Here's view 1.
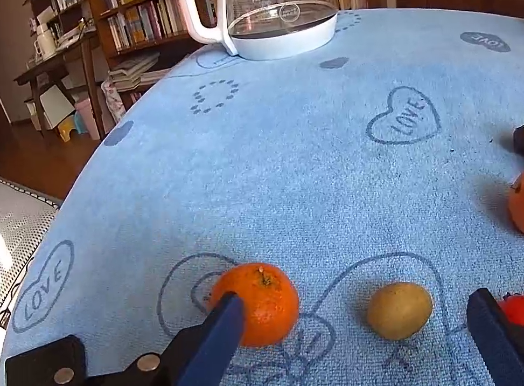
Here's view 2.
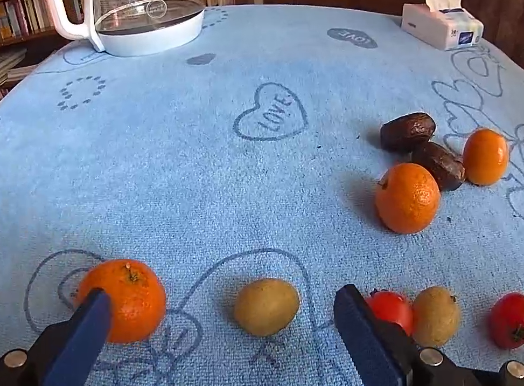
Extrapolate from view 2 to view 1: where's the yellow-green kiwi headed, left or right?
Right.
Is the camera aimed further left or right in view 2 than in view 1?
Right.
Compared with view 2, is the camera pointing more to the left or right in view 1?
Left.
